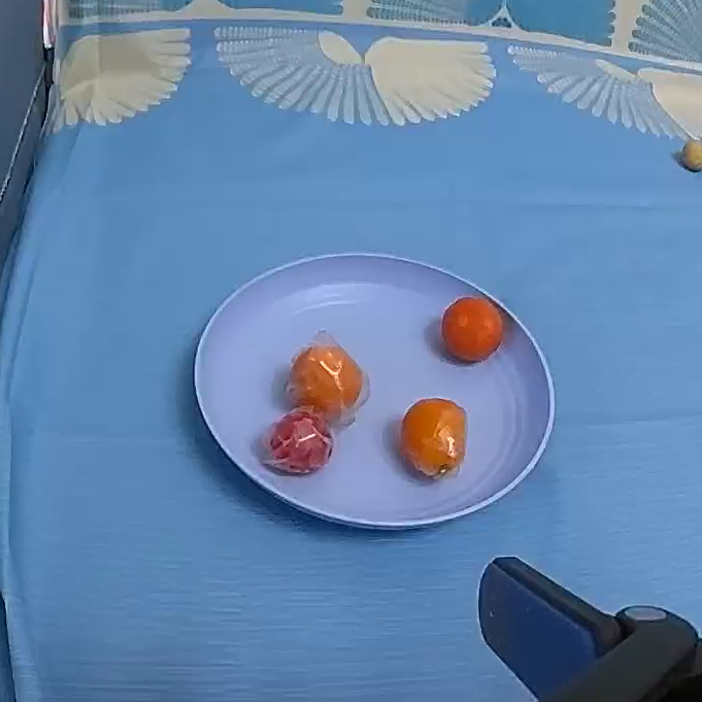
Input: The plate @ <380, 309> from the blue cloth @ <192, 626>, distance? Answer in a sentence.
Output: A string stretched from the plate @ <380, 309> to the blue cloth @ <192, 626> would measure 23.6 centimetres.
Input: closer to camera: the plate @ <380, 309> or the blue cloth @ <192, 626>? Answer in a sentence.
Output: Of the plate @ <380, 309> and the blue cloth @ <192, 626>, the camera is closer to the blue cloth.
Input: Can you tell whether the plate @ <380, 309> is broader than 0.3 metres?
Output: No
